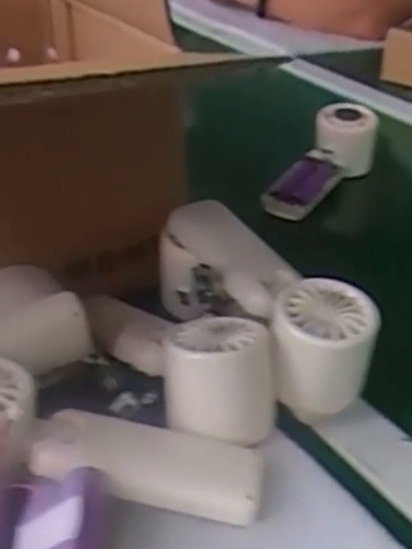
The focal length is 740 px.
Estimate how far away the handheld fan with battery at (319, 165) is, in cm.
69.2
